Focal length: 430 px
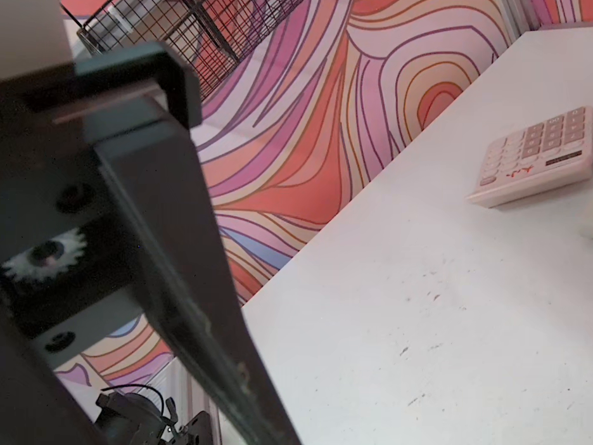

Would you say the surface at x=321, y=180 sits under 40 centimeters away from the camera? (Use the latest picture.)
no
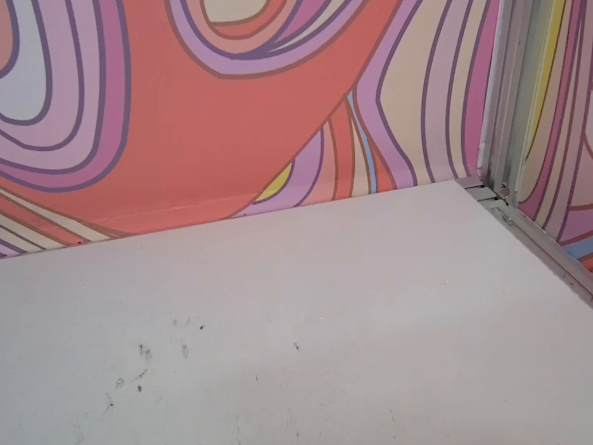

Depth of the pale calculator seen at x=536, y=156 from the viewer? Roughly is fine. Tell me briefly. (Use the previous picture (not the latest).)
Around 42 centimeters.
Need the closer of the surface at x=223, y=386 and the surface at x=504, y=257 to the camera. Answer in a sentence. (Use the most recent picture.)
It's the surface at x=223, y=386.
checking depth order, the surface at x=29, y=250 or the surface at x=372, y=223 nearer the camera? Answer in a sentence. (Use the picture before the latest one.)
The surface at x=29, y=250 is nearer the lens.
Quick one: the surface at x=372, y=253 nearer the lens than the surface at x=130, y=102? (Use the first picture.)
no
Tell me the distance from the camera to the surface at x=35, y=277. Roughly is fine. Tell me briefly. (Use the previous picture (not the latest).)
Maybe 12 centimeters.
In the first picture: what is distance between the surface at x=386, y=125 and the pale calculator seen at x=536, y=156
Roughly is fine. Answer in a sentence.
My estimate is 34 centimeters.
